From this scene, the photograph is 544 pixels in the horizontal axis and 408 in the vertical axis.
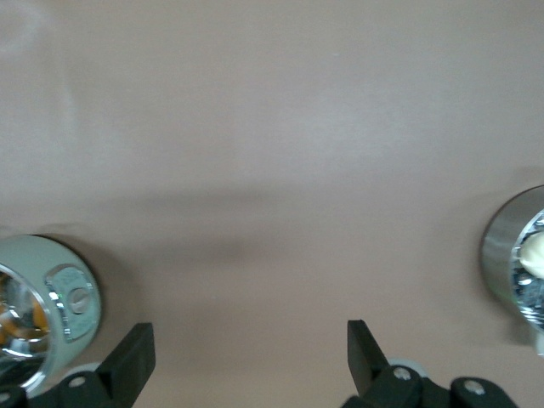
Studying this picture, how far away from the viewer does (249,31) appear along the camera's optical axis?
0.522 m

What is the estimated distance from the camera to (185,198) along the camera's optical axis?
56.9 centimetres

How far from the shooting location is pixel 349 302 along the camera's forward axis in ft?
1.889

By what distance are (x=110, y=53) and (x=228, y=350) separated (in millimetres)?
557

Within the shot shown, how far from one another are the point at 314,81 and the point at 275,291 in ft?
1.183

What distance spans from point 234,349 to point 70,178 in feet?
1.400

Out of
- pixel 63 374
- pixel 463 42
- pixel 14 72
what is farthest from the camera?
pixel 63 374

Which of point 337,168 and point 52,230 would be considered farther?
point 52,230

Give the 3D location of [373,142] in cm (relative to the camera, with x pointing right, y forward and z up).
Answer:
(16.2, 53.4, 10.2)

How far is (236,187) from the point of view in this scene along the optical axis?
0.560 meters

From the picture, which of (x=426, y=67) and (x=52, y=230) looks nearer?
(x=426, y=67)

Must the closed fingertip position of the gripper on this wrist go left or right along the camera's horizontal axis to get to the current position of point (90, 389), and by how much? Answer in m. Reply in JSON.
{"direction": "left", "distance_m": 0.045}

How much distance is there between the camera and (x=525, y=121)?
0.514 meters

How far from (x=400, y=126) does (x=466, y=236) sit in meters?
0.216

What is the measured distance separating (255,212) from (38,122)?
40.8 cm

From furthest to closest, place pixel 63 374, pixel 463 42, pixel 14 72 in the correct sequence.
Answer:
pixel 63 374 → pixel 14 72 → pixel 463 42

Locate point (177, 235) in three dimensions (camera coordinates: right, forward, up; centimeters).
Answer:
(-17.1, 58.0, -5.4)

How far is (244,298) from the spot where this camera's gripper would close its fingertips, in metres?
0.440

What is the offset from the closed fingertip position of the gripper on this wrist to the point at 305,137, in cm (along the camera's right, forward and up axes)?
(6.2, 37.6, 17.1)

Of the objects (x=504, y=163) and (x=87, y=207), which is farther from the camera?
(x=87, y=207)

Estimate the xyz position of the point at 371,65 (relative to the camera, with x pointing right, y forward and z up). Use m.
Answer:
(0.153, 0.517, 0.222)

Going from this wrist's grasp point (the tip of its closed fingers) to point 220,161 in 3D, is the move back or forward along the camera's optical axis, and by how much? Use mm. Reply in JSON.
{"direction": "forward", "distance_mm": 392}

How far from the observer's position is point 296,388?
0.607 metres

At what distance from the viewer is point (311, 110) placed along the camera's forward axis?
0.533m

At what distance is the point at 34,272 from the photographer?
48.3cm

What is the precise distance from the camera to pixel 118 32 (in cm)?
53.5

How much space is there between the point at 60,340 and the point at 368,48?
649 millimetres
